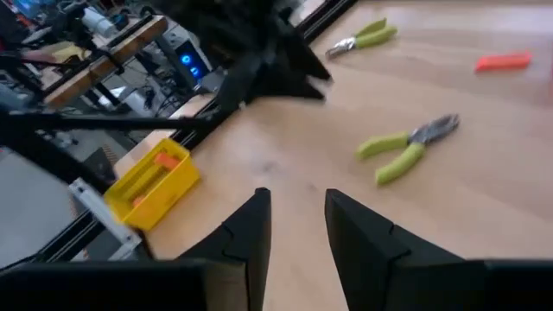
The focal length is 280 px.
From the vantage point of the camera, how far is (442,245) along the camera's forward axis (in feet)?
0.93

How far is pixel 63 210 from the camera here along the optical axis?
2.31m

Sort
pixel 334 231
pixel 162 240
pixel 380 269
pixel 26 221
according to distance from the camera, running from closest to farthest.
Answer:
pixel 380 269, pixel 334 231, pixel 162 240, pixel 26 221

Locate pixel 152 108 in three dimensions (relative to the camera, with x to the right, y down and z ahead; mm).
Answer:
(-1026, -379, 2337)

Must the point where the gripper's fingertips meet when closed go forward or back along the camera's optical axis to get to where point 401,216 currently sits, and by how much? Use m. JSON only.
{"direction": "forward", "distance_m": 0.209}

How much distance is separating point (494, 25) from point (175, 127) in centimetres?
57.5

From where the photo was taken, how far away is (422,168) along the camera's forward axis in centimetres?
34.3

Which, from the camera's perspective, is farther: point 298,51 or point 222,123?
point 222,123

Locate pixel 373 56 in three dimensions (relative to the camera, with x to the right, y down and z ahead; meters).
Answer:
(0.185, -0.183, 0.526)

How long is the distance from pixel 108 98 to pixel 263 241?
10.659ft

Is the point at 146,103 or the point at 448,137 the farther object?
the point at 146,103

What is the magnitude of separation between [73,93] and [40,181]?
6.727 feet

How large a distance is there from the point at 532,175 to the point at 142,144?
0.72 m

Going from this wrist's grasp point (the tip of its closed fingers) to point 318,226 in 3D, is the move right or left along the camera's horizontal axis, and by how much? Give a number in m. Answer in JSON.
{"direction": "right", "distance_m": 0.043}

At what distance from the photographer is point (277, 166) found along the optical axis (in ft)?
1.47

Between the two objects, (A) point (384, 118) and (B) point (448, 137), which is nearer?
(B) point (448, 137)

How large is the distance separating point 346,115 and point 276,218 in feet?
0.67

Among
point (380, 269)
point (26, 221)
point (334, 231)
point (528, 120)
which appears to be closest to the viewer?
point (380, 269)

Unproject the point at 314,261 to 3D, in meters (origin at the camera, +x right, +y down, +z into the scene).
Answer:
(0.045, 0.125, 0.327)

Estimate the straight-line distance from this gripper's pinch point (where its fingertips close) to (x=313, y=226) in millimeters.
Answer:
259

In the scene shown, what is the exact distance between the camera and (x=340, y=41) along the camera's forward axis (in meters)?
0.61

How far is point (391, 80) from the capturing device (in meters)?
0.47

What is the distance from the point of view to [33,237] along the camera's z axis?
2.23 meters

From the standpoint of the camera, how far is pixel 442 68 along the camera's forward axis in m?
0.43

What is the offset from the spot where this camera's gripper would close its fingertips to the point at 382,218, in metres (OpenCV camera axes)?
(0.020, 0.000, -0.030)

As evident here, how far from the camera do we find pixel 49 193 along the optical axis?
261.6 centimetres

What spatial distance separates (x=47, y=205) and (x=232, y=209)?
287.6 cm
